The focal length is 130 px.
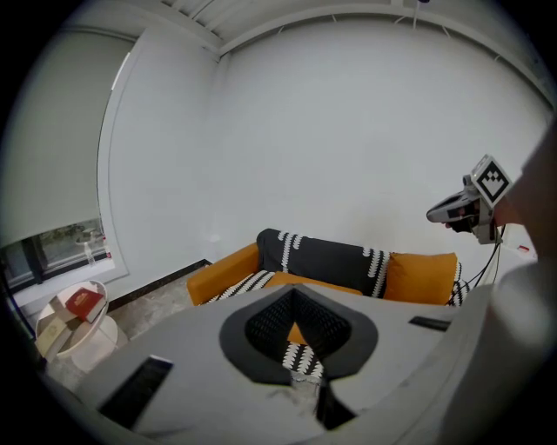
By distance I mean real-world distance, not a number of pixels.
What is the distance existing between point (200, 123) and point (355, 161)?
1.465 metres

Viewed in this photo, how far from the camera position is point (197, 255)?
1.242 meters

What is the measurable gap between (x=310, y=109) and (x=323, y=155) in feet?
1.187

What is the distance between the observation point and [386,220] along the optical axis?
673mm

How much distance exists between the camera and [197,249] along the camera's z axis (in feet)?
4.086

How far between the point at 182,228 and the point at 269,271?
937 millimetres

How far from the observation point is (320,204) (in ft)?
2.708

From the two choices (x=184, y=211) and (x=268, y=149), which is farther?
(x=184, y=211)

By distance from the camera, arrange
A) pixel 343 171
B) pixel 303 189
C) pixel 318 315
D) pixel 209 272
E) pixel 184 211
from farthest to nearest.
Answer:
pixel 184 211, pixel 303 189, pixel 343 171, pixel 209 272, pixel 318 315

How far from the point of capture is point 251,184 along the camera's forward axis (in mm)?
1010

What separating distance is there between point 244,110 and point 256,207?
0.878 metres

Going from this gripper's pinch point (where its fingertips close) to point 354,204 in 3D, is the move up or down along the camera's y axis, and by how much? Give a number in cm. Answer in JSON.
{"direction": "up", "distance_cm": 14.4}

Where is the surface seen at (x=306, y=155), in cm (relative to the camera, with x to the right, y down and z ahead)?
(14.4, -42.7, 80.9)

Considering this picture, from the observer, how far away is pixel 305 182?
0.845 m

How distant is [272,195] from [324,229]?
0.441m

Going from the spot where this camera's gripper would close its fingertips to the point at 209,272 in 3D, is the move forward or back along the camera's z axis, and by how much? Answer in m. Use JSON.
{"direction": "forward", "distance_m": 0.488}

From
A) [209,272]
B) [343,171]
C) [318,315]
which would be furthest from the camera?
[343,171]

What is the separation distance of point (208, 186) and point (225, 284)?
1.005 meters

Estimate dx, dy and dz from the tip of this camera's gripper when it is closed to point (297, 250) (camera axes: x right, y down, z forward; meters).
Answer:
(0.074, 0.157, 0.752)

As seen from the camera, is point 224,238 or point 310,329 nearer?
point 310,329

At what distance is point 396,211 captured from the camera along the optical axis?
0.643 metres

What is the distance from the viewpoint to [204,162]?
118.9 centimetres

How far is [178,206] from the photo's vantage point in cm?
101.7

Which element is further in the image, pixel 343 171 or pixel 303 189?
pixel 303 189

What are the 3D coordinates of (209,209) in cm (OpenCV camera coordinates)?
(-77.9, -10.8, 123.6)

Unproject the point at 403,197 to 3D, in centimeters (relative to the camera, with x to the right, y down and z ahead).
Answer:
(70.0, -12.9, 61.4)

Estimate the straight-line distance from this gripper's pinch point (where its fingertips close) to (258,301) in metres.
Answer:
0.042
